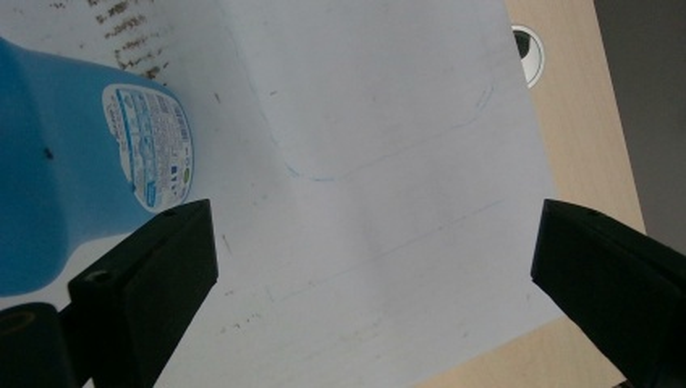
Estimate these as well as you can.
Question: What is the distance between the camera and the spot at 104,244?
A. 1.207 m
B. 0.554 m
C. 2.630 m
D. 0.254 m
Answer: D

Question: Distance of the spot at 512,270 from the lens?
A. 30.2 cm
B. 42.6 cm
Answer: A

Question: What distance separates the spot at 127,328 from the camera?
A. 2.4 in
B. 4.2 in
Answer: A

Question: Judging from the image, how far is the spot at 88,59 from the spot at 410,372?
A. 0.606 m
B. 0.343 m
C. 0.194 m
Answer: B

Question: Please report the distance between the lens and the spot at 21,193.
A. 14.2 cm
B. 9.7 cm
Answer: B

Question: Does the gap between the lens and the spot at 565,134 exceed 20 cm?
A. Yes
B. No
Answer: A

